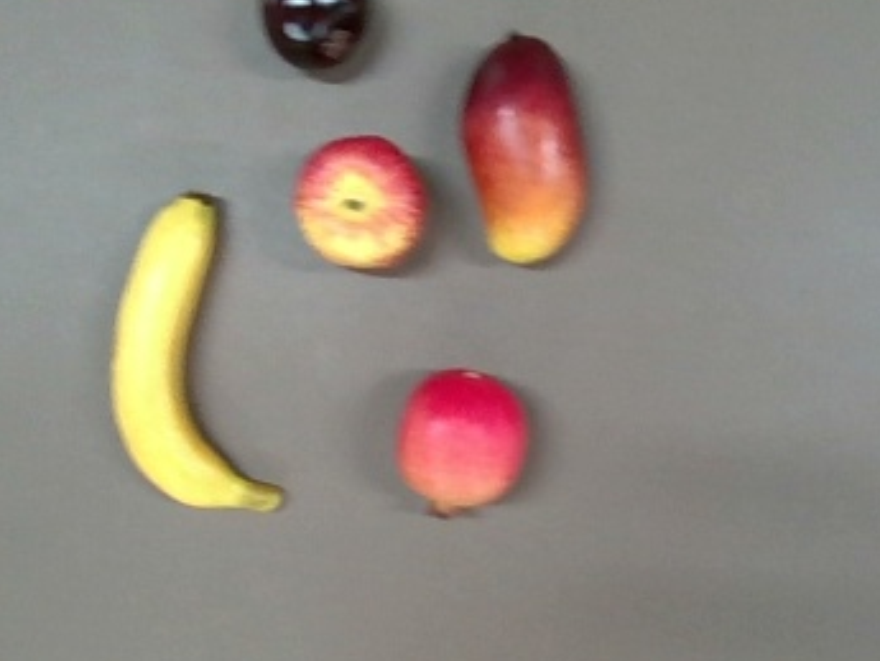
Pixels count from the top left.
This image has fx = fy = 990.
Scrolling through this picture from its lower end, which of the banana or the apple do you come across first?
the banana
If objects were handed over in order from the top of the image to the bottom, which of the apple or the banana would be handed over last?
the banana
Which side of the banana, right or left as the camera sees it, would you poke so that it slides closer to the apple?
left
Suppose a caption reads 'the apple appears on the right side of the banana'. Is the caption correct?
yes
